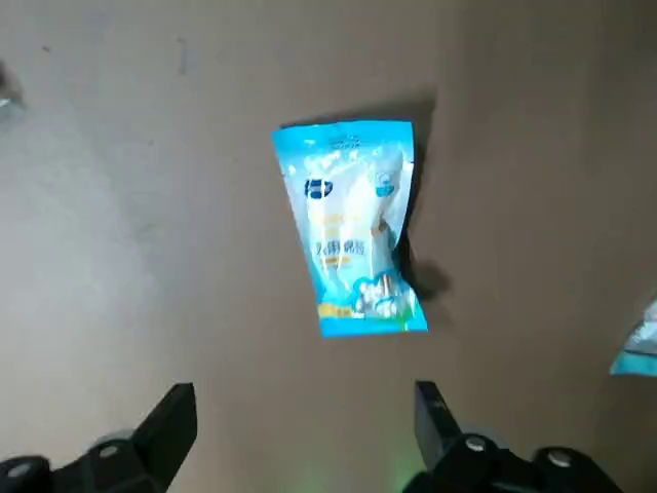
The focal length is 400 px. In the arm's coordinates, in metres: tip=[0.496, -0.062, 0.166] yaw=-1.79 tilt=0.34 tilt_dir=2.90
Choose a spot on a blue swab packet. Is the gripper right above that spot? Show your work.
Blue swab packet: pixel (354, 232)
Spot straight below the gripper: (319, 230)
Error right in the picture ≈ 0.025 m
Error up in the picture ≈ 0.001 m
Picture right, in the arm's axes = (cos(yaw), sin(yaw)) = (cos(-1.79), sin(-1.79)) = (-0.217, -0.976)
Picture up, in the arm's axes = (-sin(yaw), cos(yaw)) = (0.976, -0.217)
Move = error right × picture right + error up × picture up = 0.025 × (-0.217, -0.976) + 0.001 × (0.976, -0.217) = (-0.004, -0.025) m
New position = tip + move = (0.496, -0.062) + (-0.004, -0.025) = (0.492, -0.087) m
Length of the move = √((-0.004)² + (-0.025)²) = 0.025 m
Lined up (within 0.02 m)? 0.025 ≥ 0.02, so no
